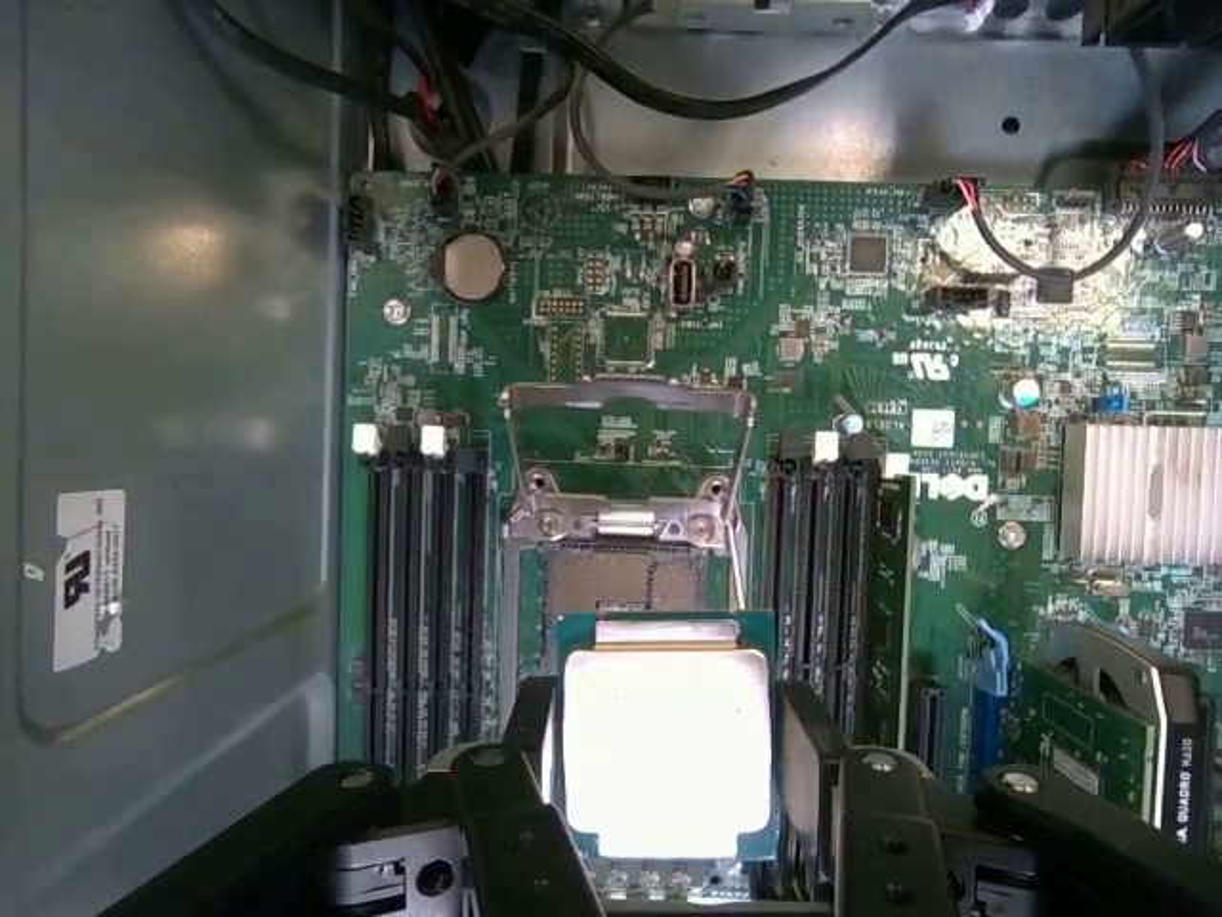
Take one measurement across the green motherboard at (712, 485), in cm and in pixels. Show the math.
Real span: about 22.7 cm
Opposite edges: (344, 471), (1063, 500)
Apparent span = sqrt((1063 - 344)^2 + (500 - 471)^2) = 720 px
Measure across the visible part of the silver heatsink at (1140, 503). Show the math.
Real span: about 4.1 cm
Opposite edges: (1140, 426), (1140, 564)
Apparent span = 564 - 426 = 138 px
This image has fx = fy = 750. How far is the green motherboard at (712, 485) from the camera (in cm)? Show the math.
Depth = focal length * real span / apparent span = 750 * 22.7 / 720 = 23.6 cm
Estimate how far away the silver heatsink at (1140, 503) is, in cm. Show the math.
Depth = focal length * real span / apparent span = 750 * 4.1 / 138 = 22.3 cm
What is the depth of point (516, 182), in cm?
23.6
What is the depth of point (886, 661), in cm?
21.7
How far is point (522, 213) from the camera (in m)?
0.236
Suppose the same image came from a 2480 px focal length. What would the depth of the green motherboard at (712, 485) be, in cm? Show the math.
Depth = focal length * real span / apparent span = 2480 * 22.7 / 720 = 78.2 cm
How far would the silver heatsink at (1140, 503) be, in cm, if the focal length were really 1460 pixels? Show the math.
Depth = focal length * real span / apparent span = 1460 * 4.1 / 138 = 43.4 cm
